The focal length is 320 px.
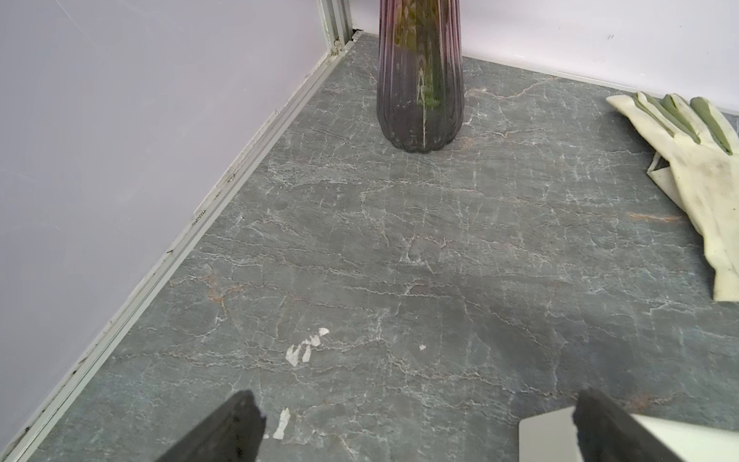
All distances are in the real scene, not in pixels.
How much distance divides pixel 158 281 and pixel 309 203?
157mm

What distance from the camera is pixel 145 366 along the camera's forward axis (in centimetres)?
30.1

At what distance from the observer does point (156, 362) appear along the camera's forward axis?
30.1 cm

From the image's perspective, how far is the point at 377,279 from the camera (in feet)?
1.009

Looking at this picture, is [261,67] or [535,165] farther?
[261,67]

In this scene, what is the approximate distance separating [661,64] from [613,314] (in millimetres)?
337

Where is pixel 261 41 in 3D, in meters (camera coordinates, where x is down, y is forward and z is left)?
(-0.227, 0.431, 0.134)

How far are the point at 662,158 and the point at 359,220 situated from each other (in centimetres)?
33.6

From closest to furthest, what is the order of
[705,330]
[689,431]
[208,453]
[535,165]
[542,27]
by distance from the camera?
[208,453] → [689,431] → [705,330] → [535,165] → [542,27]

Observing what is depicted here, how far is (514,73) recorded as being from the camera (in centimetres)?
43.0

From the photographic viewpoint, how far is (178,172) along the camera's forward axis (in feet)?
1.223

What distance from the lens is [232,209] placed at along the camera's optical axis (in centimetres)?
37.4

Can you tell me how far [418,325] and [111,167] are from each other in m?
0.303

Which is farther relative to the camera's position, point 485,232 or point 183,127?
point 183,127

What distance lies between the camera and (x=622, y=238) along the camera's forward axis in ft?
0.952

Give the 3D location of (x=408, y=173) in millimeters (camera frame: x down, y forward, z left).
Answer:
(-61, 365, -46)

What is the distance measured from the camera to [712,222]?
261mm

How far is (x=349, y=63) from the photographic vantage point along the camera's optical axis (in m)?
0.482

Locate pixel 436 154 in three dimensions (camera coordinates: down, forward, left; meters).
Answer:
(-0.085, 0.374, -0.080)

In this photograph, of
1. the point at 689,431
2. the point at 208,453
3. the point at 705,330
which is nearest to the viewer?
the point at 208,453

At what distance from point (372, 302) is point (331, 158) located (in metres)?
0.175

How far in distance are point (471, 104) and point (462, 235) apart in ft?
0.612

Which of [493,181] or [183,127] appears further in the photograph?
[183,127]
